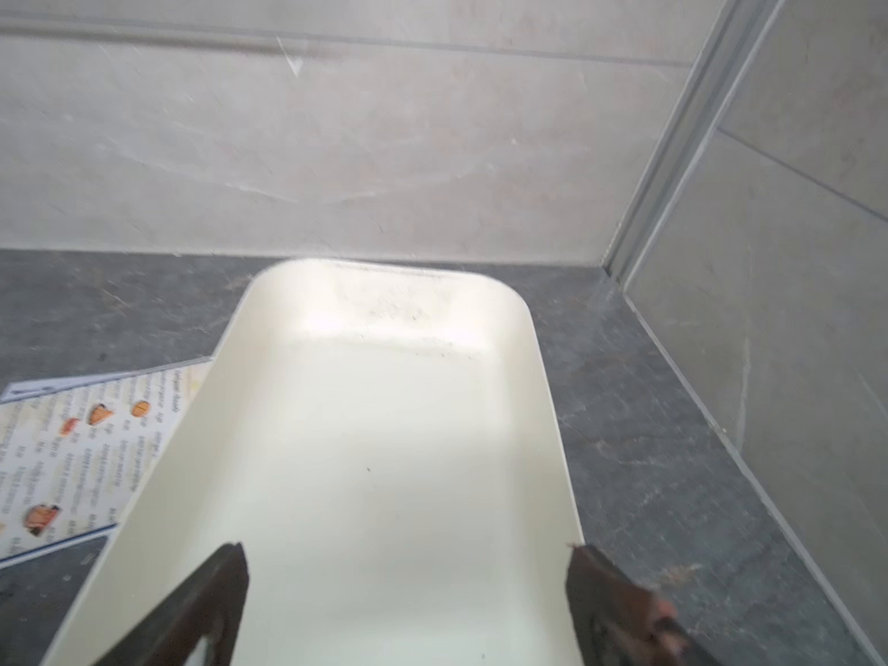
how much left or right till im lined up with the DIM SUM INN menu @ (46, 459)
Tell me briefly. Should be 28.6 centimeters left.
Estimate how much forward motion is left before the fingertips come level with the DIM SUM INN menu @ (46, 459). Tell me briefly. 16.3 centimeters from the fingertips.
Which way must you shift to be aligned with the tray @ (365, 449): left or right? Tell me briefly. Should be left.
Looking at this photo, what's the depth of the tray @ (365, 449)? Tell me briefly. The depth is 31.9 centimeters.
